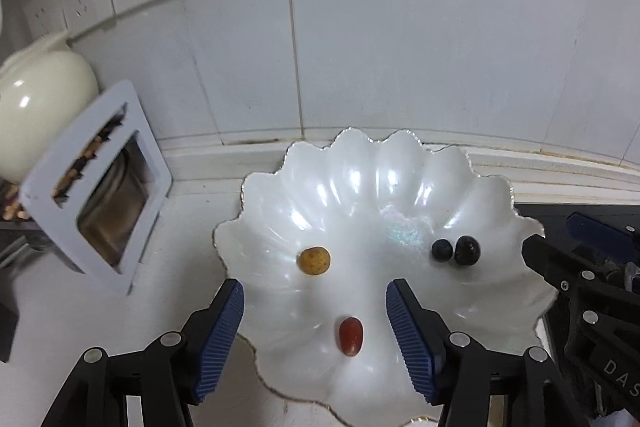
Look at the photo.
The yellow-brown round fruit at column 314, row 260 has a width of 3.0 centimeters.
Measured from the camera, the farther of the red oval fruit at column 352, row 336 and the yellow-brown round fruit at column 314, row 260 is the yellow-brown round fruit.
